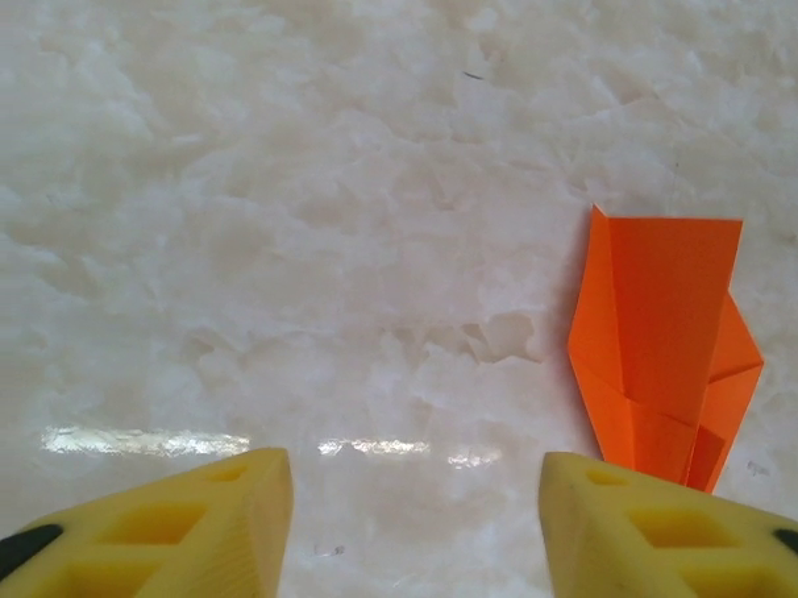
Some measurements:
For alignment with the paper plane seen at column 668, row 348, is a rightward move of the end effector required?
yes
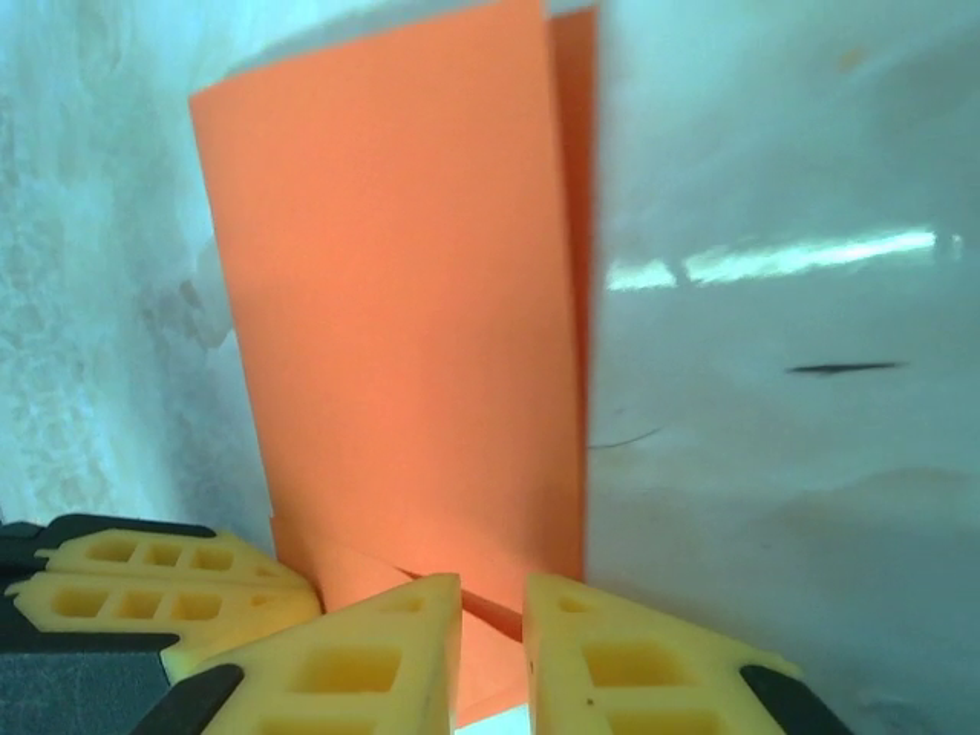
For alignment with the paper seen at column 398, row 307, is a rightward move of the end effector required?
no
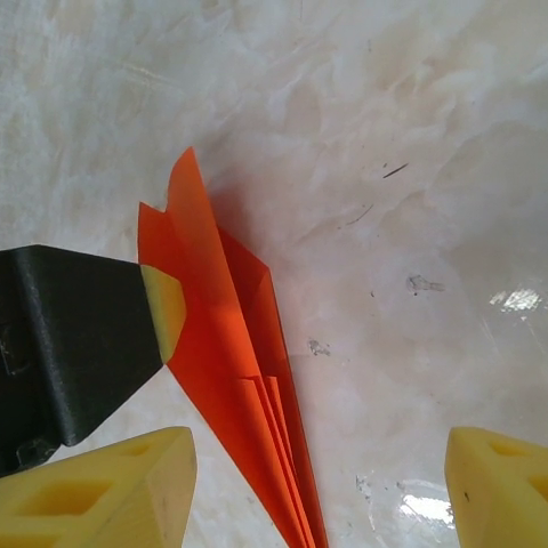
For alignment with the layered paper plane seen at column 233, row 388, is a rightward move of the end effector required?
no
